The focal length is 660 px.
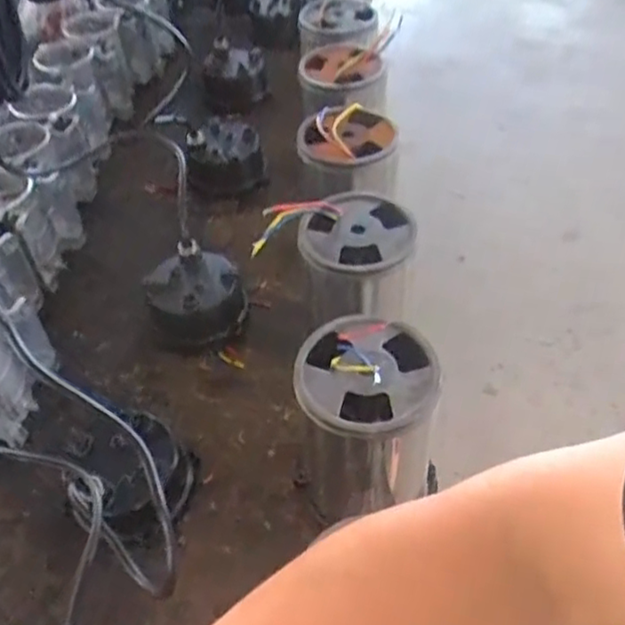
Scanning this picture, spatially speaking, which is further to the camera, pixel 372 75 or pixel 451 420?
pixel 451 420

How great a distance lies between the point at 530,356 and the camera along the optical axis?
5.740ft

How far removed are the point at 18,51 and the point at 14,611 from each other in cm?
52.7

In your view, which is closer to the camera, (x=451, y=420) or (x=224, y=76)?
(x=224, y=76)

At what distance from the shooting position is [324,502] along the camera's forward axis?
25.86 inches

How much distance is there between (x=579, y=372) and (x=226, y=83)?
111.5 centimetres

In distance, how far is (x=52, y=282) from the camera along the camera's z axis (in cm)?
85.2

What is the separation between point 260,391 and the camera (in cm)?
79.8

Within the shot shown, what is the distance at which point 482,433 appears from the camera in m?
1.65

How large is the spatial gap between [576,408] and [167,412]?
3.989 ft

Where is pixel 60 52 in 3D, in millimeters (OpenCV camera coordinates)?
(-418, -433, 1098)

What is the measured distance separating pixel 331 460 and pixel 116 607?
0.24m

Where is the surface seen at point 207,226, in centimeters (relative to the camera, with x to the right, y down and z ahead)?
(-16.1, -13.2, 101.4)

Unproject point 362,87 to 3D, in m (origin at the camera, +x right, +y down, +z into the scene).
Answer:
(0.066, -0.297, 0.876)

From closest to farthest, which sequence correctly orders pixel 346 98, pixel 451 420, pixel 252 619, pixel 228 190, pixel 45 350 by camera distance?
pixel 252 619 < pixel 45 350 < pixel 346 98 < pixel 228 190 < pixel 451 420

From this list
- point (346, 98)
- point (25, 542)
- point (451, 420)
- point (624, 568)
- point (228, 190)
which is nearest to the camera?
point (624, 568)

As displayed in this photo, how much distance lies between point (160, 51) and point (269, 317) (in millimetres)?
674

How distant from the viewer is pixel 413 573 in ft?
0.97

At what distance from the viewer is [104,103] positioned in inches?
45.10

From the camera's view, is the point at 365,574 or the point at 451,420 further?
the point at 451,420

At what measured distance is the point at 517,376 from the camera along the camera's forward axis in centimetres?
171.4

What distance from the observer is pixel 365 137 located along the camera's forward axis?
31.30 inches
